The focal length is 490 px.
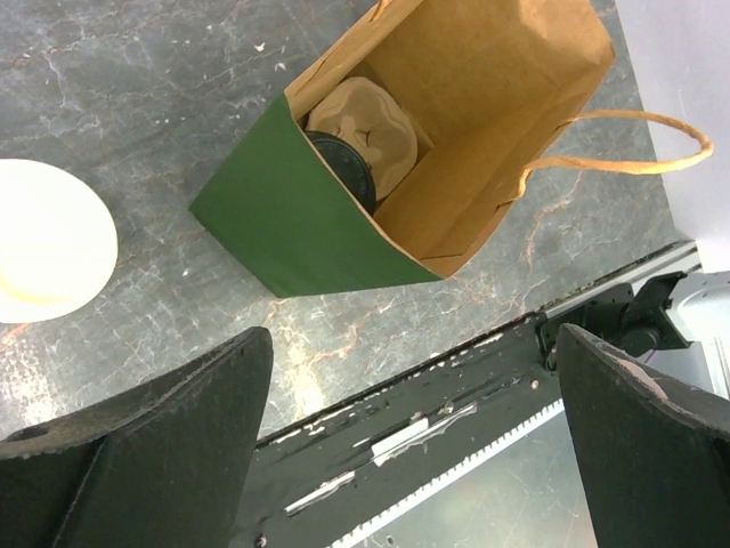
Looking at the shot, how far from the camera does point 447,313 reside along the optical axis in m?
0.551

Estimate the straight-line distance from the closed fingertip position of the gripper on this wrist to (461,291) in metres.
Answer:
0.425

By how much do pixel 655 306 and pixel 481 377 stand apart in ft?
0.684

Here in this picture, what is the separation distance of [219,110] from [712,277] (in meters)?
0.517

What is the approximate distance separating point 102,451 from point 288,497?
422 mm

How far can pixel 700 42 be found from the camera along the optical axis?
0.686 m

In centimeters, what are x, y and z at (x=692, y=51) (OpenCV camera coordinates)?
(50.1, -34.0, 69.9)

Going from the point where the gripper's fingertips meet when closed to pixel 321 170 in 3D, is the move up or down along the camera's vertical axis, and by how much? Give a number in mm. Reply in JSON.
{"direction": "up", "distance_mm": 65}

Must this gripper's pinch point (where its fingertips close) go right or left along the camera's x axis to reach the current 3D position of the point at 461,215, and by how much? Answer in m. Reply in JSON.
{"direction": "right", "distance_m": 0.045}

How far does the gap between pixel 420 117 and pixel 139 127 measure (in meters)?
0.249

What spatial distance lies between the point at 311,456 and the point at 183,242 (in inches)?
8.91

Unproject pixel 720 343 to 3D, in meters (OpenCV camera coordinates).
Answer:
(0.607, 0.118, 0.777)

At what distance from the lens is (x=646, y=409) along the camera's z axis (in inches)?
3.34

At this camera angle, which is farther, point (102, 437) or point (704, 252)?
point (704, 252)

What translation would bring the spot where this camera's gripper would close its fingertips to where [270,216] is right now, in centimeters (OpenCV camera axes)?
(-7.1, -5.4, 16.1)

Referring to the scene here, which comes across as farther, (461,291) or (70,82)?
(461,291)

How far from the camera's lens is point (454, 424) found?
0.539 m

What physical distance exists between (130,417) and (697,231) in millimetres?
909

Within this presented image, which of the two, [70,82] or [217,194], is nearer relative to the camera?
[217,194]

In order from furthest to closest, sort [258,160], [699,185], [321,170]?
[699,185] → [258,160] → [321,170]

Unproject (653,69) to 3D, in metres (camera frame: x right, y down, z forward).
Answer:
(0.471, -0.336, 0.756)

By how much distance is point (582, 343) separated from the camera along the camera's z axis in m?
0.121

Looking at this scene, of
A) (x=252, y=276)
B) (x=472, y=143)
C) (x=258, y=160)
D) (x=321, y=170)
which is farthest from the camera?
(x=252, y=276)

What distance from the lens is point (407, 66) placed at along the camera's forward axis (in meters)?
0.441

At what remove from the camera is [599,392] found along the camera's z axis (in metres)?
0.108

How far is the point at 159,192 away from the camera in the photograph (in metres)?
0.437

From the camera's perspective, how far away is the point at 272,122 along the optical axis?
0.229 m
